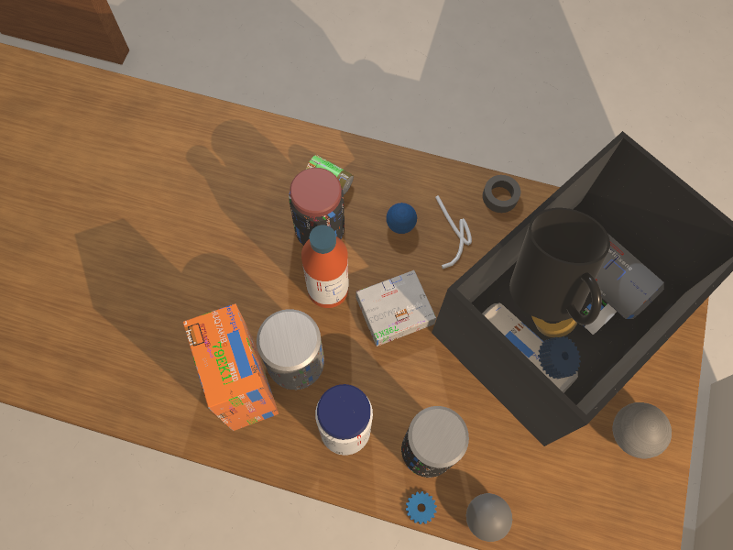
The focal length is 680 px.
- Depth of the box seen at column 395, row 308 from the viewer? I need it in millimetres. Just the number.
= 889
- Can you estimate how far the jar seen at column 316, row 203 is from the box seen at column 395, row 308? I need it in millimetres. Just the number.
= 171
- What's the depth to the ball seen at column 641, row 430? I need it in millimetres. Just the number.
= 801
